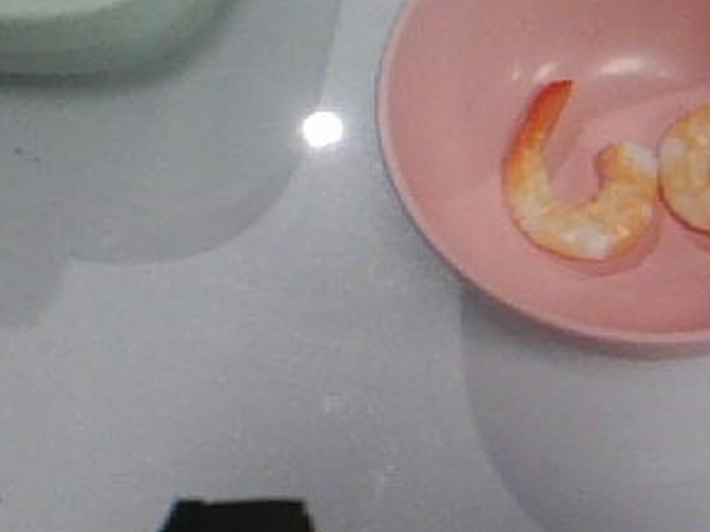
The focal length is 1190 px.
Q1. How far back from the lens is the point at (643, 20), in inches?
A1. About 13.3 inches

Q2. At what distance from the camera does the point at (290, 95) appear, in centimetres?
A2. About 37.4 centimetres

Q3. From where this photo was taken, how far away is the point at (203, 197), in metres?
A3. About 0.362 metres

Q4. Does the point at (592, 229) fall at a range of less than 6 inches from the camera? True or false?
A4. False

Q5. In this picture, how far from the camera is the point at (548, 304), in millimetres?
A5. About 312 millimetres

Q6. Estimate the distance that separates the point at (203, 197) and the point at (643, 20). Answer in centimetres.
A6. About 13.9 centimetres

